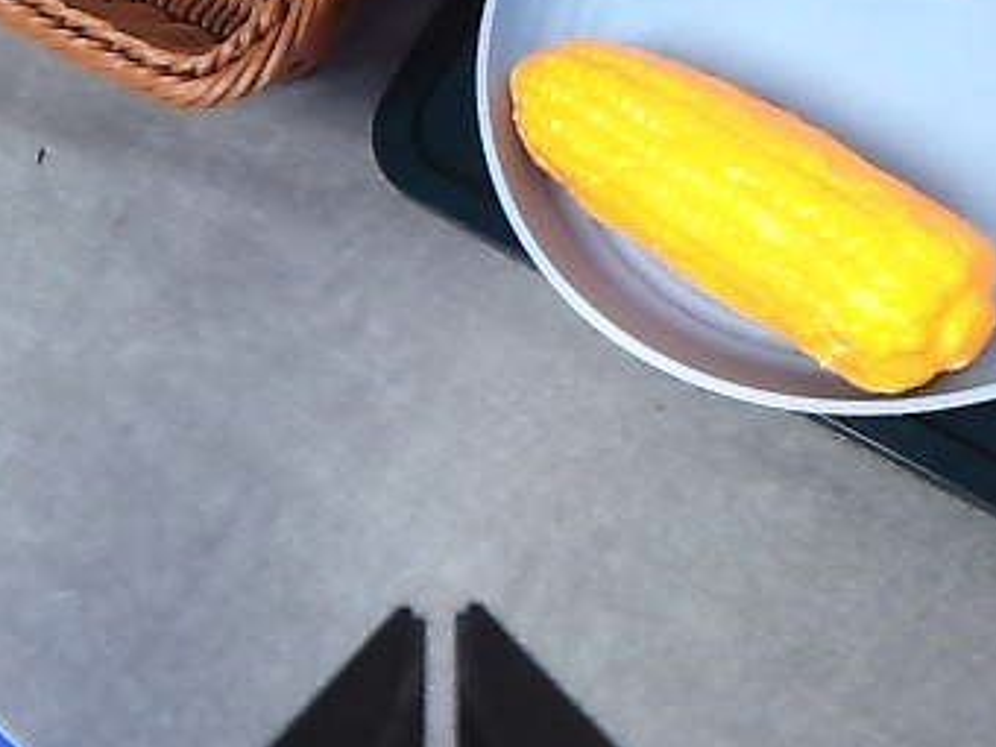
The depth of the orange-yellow corn at (739, 191) is 12 inches.
The real-world width of the orange-yellow corn at (739, 191) is close to 2 inches.
Measured along its longest side, the orange-yellow corn at (739, 191) is about 5 inches.
